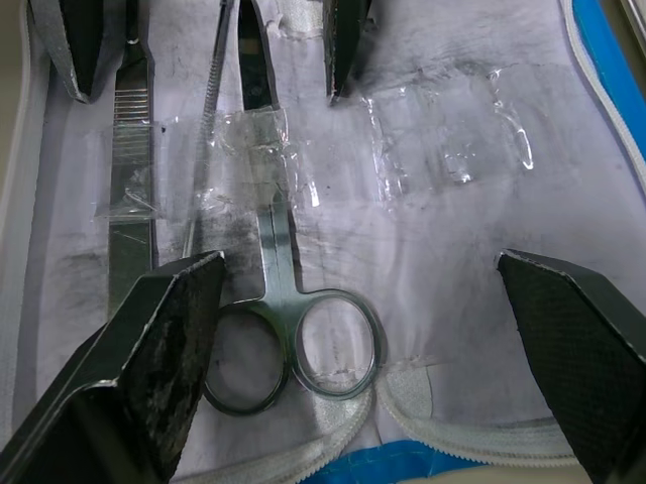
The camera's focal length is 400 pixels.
### From where this photo was taken, how far away is the surface at (x=202, y=225), in mm?
That's 106 millimetres.

### Give the depth of the surface at (x=551, y=45) relative to the camera. Answer in mm.
The camera is 125 millimetres from the surface at (x=551, y=45).

### In this picture, how far from the camera is the surface at (x=437, y=201), in mm?
I'd say 109 millimetres.

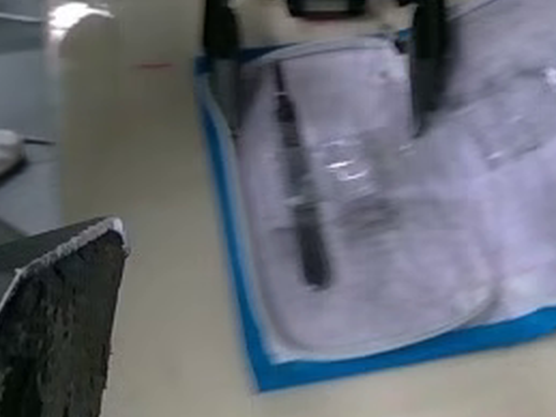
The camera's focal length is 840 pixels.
### From where this photo was taken, how far away is the surface at (x=222, y=157), in mm?
That's 332 millimetres.

### Give the depth of the surface at (x=181, y=65) relative to the camera. Answer in mm.
The camera is 372 millimetres from the surface at (x=181, y=65).

### In this picture, how far from the camera is the surface at (x=56, y=78), in mm?
I'd say 370 millimetres.

